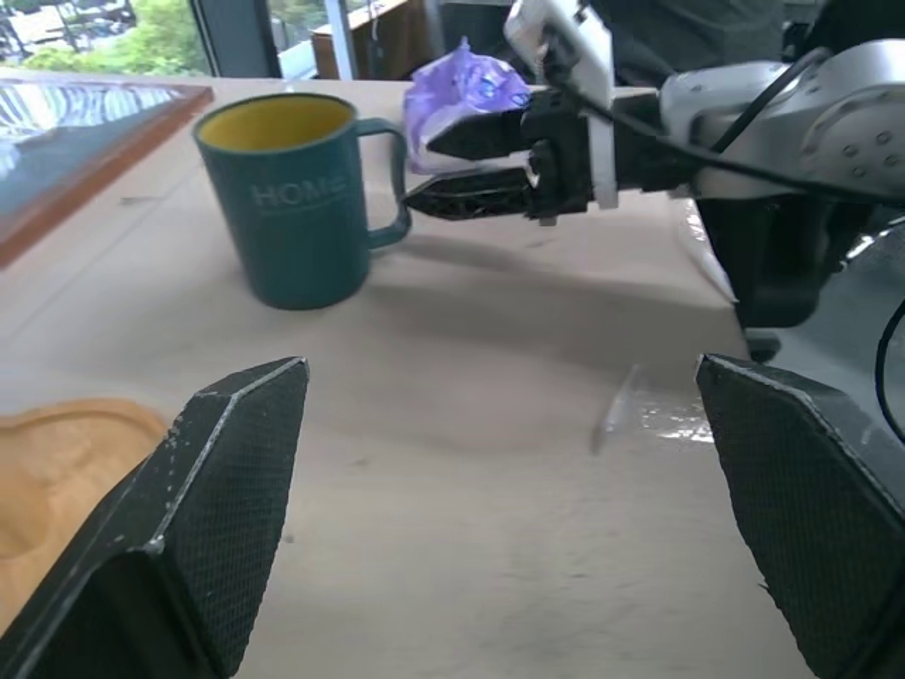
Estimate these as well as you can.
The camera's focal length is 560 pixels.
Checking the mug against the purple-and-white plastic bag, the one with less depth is the mug.
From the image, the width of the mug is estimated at 105 mm.
